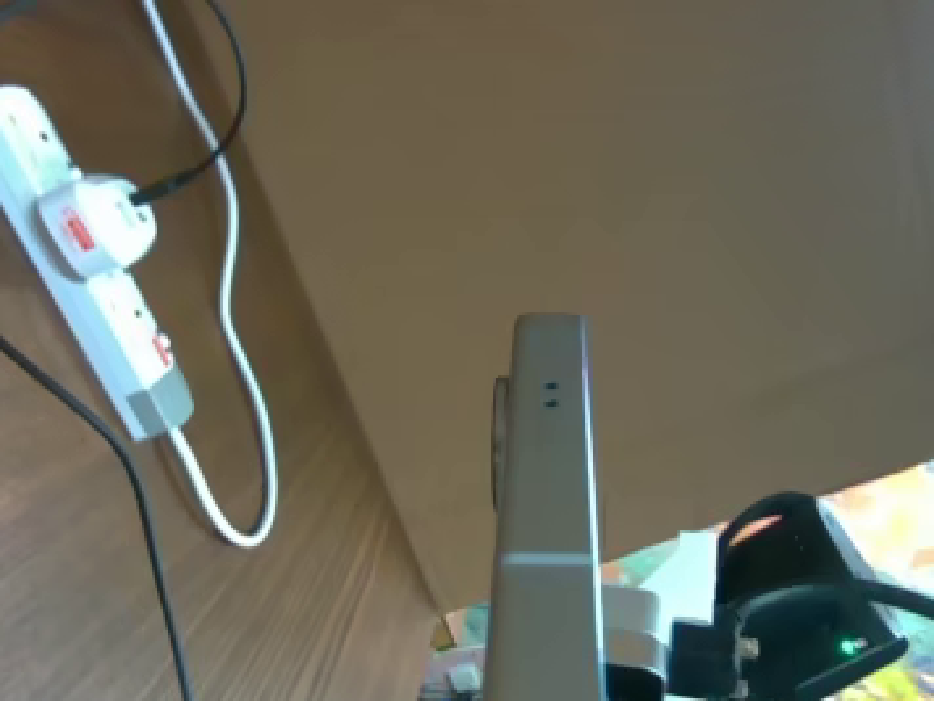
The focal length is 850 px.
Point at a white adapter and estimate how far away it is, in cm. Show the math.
Location: (1, 119)
Endpoints: (43, 278), (151, 217)
Apparent span = sqrt((151 - 43)**2 + (278 - 217)**2) = 124 px
Real span ~ 6.7 cm
Distance = focal length * real span / apparent span = 850 * 6.7 / 124 = 45.9 cm
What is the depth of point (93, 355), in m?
0.490
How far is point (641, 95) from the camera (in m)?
0.833
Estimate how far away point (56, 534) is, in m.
0.427
